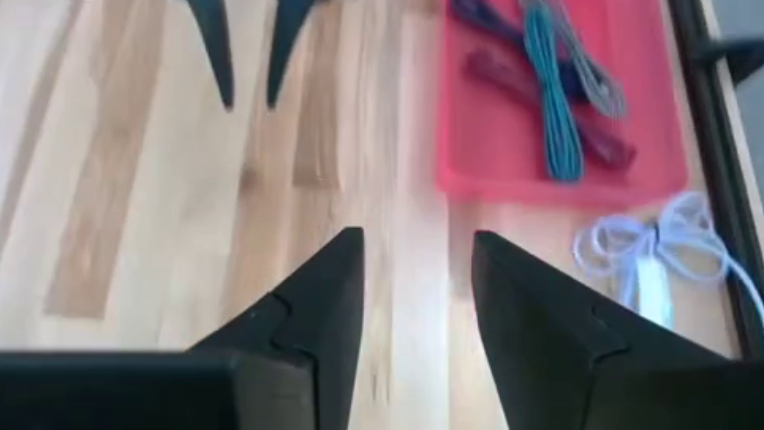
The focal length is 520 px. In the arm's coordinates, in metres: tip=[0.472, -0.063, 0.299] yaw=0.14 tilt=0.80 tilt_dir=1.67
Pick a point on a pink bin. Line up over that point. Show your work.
Pink bin: at (642, 33)
Where the gripper would land: (368, 361)
Error right in the image ≈ 0.242 m
Error up in the image ≈ 0.270 m
Image right, in the arm's axes = (cos(yaw), sin(yaw)) = (cos(0.14), sin(0.14)) = (0.990, 0.140)
Image up, in the arm's axes = (-sin(yaw), cos(yaw)) = (-0.140, 0.990)
Move = error right × image right + error up × image up = 0.242 × (0.990, 0.140) + 0.270 × (-0.140, 0.990) = (0.202, 0.301) m
Target = tip + move = (0.472, -0.063) + (0.202, 0.301) = (0.674, 0.238) m
Distance to move = √(0.202² + 0.301²) = 0.362 m
Lined up before moving (within 0.02 m)? 0.362 ≥ 0.02, so no
